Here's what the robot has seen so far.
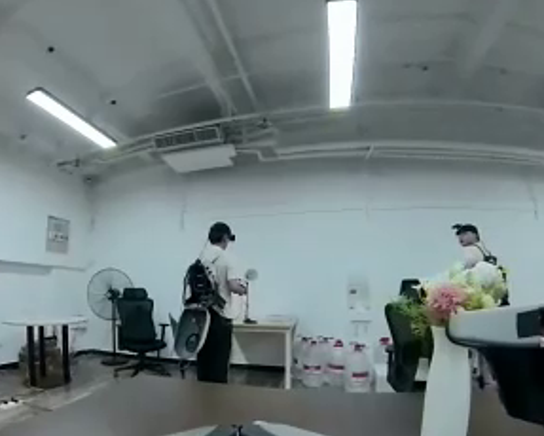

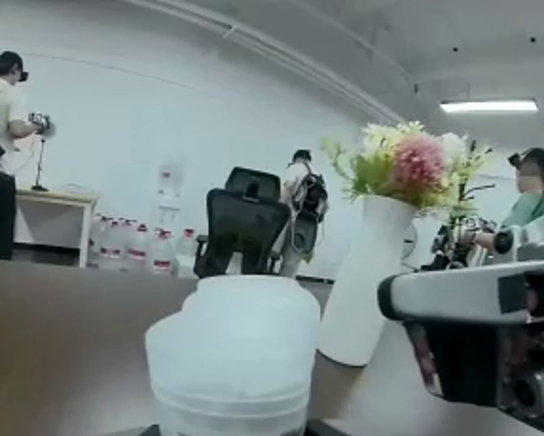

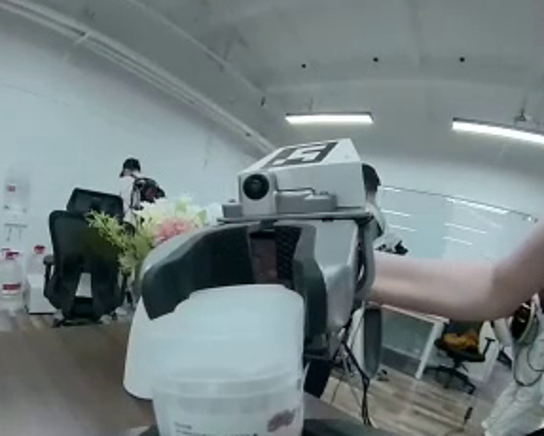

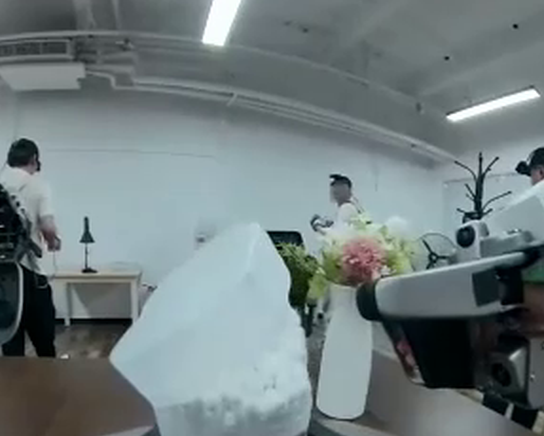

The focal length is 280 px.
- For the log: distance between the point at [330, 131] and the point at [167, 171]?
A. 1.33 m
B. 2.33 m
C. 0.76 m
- B.
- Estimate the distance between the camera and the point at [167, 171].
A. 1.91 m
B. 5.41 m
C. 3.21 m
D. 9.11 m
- C.
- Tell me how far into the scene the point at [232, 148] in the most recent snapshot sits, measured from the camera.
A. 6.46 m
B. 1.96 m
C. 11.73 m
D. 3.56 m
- D.
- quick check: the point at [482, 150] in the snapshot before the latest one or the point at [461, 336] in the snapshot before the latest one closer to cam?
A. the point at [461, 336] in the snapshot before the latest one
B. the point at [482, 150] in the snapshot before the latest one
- A.
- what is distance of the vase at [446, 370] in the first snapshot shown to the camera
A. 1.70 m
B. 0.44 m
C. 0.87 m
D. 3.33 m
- B.
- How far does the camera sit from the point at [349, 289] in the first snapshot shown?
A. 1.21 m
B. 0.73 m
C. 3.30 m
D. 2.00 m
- C.
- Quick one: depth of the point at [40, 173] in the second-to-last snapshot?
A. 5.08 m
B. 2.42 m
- B.
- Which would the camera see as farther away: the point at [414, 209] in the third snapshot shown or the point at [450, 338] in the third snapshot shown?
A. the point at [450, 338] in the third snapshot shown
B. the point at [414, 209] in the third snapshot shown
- B.
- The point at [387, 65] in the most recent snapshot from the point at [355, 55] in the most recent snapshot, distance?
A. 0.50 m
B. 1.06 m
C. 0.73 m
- A.
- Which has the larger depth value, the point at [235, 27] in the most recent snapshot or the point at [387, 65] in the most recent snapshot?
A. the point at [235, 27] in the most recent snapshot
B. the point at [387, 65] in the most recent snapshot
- B.
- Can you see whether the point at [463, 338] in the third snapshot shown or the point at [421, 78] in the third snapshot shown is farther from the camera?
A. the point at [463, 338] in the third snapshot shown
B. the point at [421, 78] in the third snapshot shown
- B.
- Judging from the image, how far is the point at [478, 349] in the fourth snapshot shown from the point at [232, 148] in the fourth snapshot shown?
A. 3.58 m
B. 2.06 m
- A.
